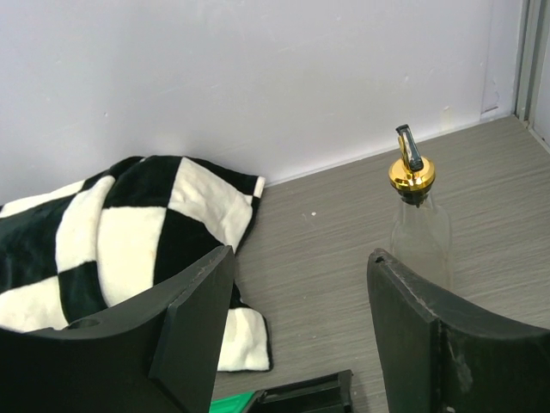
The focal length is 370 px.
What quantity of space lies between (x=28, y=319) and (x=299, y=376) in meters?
0.364

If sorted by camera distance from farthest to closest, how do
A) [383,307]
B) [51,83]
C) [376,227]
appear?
1. [51,83]
2. [376,227]
3. [383,307]

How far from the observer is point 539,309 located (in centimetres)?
41.4

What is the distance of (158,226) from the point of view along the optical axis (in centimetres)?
52.7

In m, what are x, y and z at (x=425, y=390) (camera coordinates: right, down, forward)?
(0.033, 0.040, 0.077)

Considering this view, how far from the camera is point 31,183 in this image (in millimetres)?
772

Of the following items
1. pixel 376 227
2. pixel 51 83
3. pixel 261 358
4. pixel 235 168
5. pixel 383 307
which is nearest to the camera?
pixel 383 307

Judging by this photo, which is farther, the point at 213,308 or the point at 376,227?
the point at 376,227

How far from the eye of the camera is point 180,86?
633mm

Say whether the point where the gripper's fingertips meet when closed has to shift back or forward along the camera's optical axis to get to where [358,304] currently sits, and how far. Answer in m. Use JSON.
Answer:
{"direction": "forward", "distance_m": 0.358}

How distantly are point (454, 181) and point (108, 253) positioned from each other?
1.731 feet

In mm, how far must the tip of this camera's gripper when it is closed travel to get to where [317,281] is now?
422

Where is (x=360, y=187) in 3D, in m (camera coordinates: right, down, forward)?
(0.154, -0.034, 0.657)

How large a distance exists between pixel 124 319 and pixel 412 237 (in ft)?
0.915

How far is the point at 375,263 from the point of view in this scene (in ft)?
0.424

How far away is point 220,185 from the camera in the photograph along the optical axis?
0.670 meters

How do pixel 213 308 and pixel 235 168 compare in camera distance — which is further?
pixel 235 168

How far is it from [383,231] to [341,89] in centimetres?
25.7

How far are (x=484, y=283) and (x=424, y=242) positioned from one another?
21.7 cm

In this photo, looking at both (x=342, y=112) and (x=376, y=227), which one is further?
(x=342, y=112)

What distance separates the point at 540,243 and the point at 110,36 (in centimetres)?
68.3

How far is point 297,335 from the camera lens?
509mm

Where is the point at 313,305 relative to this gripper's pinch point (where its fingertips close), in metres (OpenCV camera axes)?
(0.047, 0.122, 0.383)

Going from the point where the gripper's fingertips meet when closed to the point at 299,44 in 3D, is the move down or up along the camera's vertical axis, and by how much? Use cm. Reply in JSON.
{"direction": "up", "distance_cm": 27.5}

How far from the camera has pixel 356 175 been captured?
681 mm

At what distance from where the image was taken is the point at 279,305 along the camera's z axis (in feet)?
1.807

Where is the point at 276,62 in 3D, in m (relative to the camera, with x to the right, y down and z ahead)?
(0.003, -0.233, 0.604)
